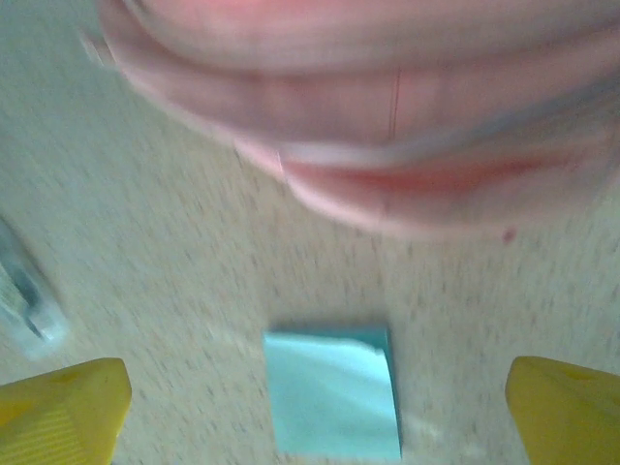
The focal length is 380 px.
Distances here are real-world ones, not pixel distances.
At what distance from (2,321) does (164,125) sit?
220 millimetres

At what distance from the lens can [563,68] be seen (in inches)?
5.08

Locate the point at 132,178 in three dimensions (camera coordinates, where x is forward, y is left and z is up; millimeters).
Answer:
(273, 130, 42)

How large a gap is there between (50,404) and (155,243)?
0.212m

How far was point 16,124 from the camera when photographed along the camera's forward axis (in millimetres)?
305

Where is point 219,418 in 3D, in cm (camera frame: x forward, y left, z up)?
(26.0, 6.3, -12.6)

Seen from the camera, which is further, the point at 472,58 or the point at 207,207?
the point at 207,207

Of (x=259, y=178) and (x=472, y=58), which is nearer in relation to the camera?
(x=472, y=58)

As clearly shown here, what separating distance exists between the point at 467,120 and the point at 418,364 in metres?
0.141

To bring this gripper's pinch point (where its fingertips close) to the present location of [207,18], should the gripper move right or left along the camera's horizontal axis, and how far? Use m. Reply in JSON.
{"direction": "left", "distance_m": 0.042}

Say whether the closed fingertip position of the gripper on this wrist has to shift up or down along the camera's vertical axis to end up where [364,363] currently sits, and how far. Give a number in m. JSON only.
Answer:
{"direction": "down", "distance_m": 0.038}

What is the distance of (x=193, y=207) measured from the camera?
0.850 feet

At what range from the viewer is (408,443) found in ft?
0.729

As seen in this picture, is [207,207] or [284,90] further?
[207,207]

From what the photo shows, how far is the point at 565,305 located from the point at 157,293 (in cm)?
25.4

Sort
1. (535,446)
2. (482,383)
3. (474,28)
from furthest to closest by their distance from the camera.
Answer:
(482,383) > (474,28) > (535,446)

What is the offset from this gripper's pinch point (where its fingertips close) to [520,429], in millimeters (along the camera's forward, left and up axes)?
(-4, -48, -11)

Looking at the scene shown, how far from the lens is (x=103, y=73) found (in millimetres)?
277

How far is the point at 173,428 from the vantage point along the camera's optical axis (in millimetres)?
271

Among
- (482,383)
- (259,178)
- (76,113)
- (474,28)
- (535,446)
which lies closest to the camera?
(535,446)

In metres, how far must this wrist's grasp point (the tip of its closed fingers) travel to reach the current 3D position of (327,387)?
0.145

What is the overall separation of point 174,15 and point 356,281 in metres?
0.161

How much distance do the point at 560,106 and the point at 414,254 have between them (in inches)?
4.15

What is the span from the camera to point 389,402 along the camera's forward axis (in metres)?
0.214

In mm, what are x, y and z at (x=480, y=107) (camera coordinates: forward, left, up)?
(137, -62, 47)

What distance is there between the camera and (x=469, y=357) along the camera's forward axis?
21.0 cm

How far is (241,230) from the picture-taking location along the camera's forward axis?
0.248 m
